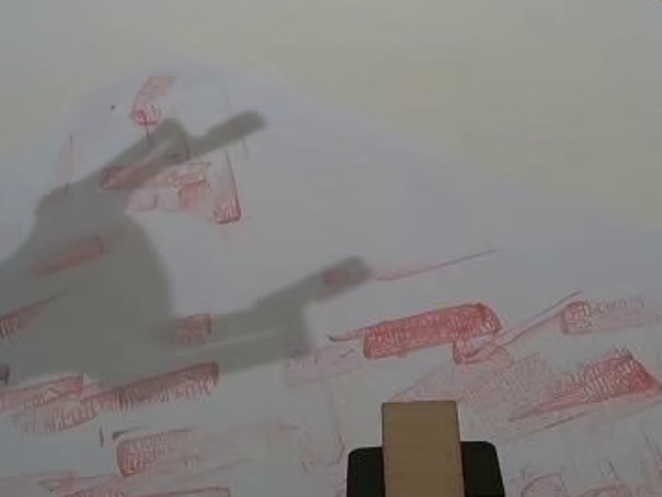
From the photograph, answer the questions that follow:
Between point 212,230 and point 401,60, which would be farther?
point 401,60

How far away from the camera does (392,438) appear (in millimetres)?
155

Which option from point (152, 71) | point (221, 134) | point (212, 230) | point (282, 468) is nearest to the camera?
point (282, 468)

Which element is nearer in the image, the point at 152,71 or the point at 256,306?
the point at 256,306

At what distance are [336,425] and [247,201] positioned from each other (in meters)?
0.099

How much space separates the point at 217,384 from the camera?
0.729ft

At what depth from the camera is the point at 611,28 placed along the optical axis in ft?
0.957

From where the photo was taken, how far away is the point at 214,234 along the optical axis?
0.864 ft

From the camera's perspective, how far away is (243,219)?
0.869ft

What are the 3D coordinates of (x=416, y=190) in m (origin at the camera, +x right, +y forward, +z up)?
(0.030, 0.257, 0.020)

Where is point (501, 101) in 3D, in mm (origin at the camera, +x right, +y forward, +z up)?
(65, 277, 56)

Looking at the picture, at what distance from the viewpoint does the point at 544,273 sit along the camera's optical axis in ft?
0.742

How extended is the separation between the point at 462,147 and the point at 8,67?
21.3 cm

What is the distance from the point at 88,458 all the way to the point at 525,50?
8.57 inches

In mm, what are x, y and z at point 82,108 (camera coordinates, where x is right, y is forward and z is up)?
(-103, 320, 58)

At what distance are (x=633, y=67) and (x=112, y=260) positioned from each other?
20.8cm

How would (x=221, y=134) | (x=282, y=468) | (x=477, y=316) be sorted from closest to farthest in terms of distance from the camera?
(x=282, y=468)
(x=477, y=316)
(x=221, y=134)

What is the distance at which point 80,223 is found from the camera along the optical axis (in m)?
0.280

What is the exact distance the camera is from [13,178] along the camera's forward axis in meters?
0.303

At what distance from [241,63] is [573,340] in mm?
185

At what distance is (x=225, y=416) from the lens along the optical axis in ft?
0.702

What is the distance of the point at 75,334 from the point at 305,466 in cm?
9.6
